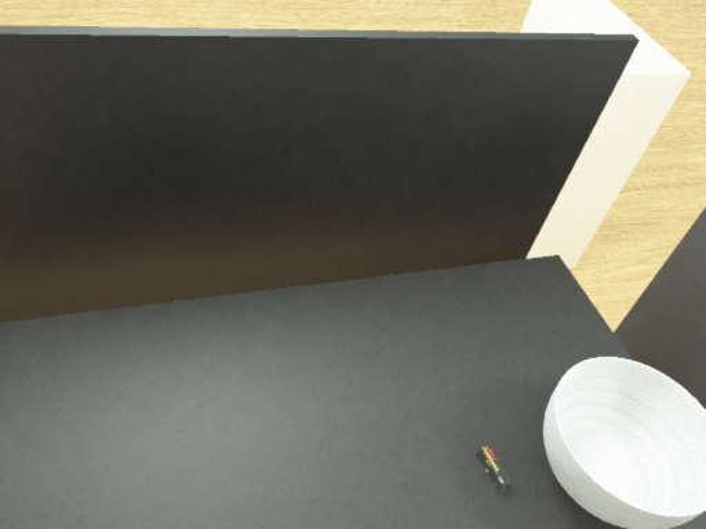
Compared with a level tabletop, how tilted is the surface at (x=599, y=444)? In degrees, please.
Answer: About 0°
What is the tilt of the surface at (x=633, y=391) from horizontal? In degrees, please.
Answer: About 74°
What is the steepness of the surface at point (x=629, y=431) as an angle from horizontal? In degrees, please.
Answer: About 44°
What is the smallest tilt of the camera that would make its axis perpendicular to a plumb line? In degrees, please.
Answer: About 45°
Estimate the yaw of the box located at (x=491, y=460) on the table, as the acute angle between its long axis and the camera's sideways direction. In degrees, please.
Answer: About 65°
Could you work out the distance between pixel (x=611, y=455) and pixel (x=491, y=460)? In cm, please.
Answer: About 20.6 cm
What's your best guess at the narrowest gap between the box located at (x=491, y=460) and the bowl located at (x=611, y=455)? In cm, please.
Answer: About 5.8 cm
